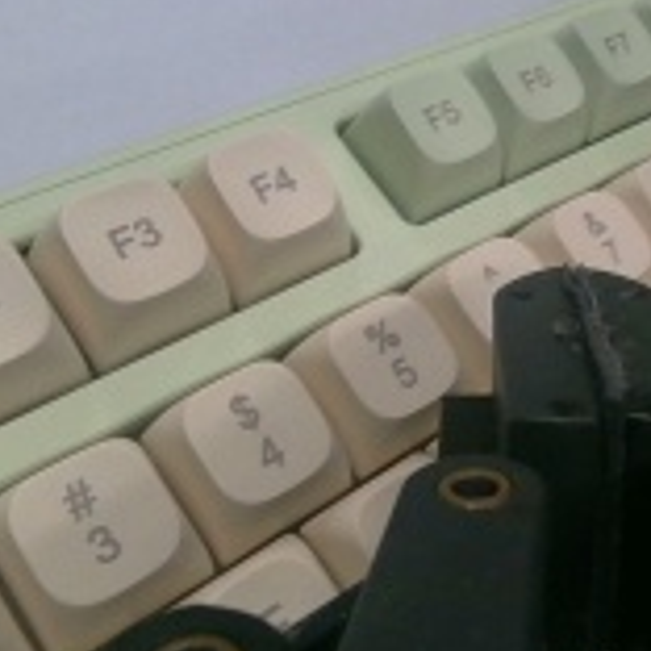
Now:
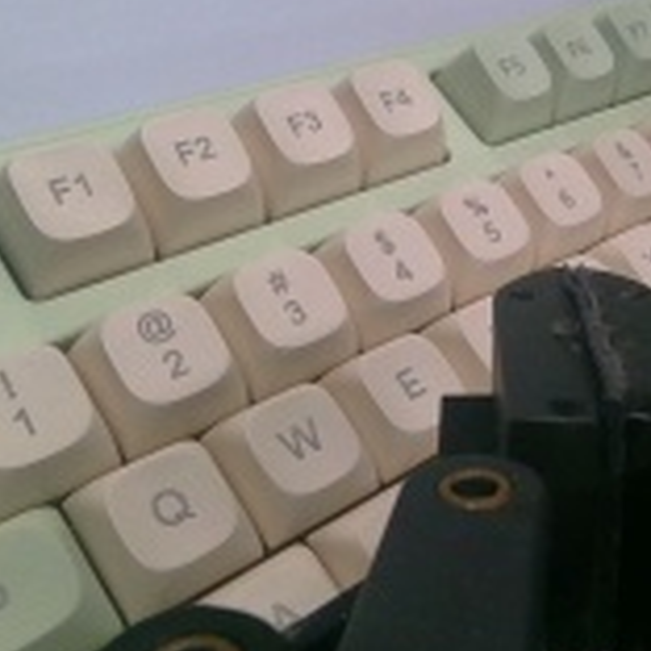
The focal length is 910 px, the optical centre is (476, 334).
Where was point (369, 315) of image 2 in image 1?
[221, 523]
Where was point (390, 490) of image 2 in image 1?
out of view
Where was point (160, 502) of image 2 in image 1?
out of view
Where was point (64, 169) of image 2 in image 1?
out of view
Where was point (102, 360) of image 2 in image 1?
out of view
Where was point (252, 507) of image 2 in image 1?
out of view
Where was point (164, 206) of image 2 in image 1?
out of view
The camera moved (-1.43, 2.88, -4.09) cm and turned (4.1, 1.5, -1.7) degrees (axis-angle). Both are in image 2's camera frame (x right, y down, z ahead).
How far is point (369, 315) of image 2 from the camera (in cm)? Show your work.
In image 1: (221, 523)
Lens distortion: small
Corrected for the turn = (221, 523) rotated by (-4.1, -1.5, 1.7) degrees = (184, 586)
Parallax in y = 586 - 315 = 271 px
Pixels from centre = 586 - 334 = 252 px
Depth = (focal length × move down - pixels from centre × move ahead) / parallax = (910 × 2.88 - 252 × (-4.09)) / 271 = (2620.8 - (-1030.68)) / 271 = 3651.48 / 271 = 13.5 cm
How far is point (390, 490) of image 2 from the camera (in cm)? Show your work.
In image 1: out of view, so can't triangulate
Estimated depth ≈ 12.4 cm
